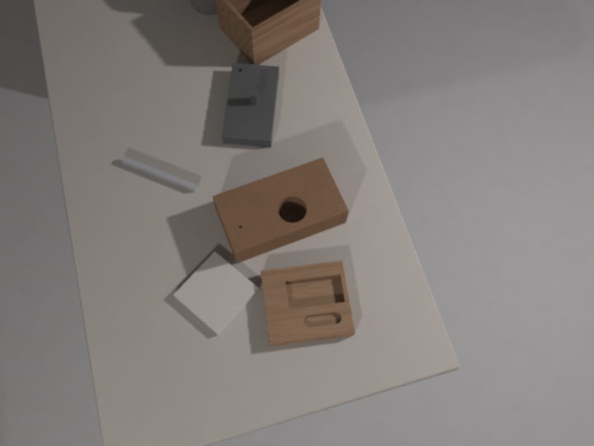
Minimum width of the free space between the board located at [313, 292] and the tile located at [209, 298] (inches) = 0.2
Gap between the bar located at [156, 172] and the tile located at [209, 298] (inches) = 4.4
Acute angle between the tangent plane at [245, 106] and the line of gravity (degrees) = 90
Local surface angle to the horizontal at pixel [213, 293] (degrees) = 0
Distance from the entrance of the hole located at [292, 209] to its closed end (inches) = 1.8
